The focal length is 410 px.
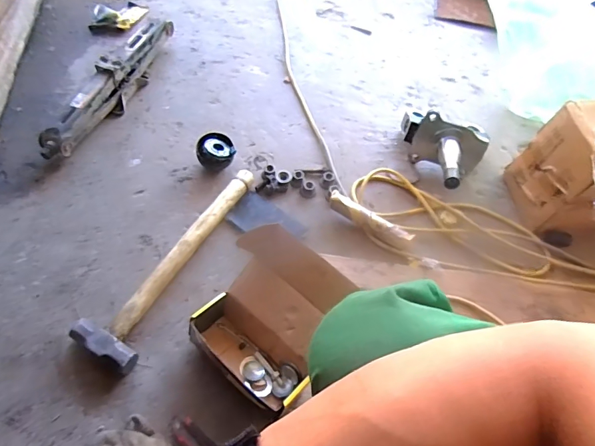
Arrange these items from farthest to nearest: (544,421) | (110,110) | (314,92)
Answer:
(314,92) → (110,110) → (544,421)

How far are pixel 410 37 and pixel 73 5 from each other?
83.7 centimetres

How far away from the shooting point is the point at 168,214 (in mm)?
739

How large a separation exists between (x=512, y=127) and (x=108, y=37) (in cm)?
94.6

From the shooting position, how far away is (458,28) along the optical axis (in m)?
1.090

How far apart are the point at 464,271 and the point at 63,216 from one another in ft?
2.348

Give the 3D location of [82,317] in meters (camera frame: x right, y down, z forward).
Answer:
(-0.335, 0.147, 0.623)

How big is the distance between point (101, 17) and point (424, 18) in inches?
31.79

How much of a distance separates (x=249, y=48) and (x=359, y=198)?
481 millimetres

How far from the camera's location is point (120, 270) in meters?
0.679

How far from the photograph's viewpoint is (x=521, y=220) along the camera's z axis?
79.8cm

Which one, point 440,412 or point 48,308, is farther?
point 48,308

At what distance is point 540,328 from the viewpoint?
20.8 cm

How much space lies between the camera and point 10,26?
86.3cm

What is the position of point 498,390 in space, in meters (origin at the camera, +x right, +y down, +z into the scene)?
(0.091, 0.077, 0.189)

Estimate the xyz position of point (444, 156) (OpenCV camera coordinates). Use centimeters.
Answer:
(26.1, -11.8, 75.5)

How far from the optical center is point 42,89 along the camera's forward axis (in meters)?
0.874

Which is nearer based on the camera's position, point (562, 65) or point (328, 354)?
point (328, 354)

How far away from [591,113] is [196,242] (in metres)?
0.688

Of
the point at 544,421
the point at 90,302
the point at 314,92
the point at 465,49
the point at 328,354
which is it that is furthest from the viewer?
the point at 465,49

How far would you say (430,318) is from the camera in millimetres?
283

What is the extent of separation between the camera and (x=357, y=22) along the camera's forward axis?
3.568ft
